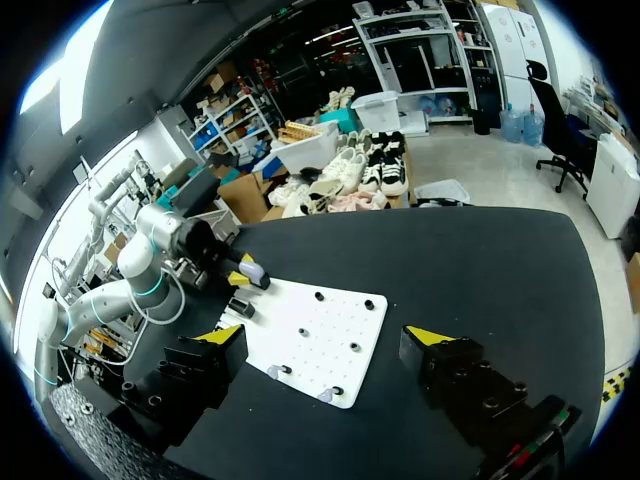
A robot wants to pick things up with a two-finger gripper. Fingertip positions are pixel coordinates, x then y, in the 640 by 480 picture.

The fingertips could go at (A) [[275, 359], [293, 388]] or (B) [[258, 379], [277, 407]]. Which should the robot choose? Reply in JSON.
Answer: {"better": "A", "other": "misses"}

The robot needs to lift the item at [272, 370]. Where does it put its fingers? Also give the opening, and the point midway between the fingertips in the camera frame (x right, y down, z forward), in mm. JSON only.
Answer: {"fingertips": [[269, 377], [297, 366]], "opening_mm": 47, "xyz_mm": [-56, 165, 249]}

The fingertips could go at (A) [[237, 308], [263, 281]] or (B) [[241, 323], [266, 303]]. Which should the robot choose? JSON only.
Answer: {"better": "B", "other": "misses"}

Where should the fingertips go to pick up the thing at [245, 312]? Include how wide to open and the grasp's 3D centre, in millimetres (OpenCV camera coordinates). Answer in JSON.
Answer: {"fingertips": [[241, 329], [267, 299]], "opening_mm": 72, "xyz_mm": [-121, 109, 338]}

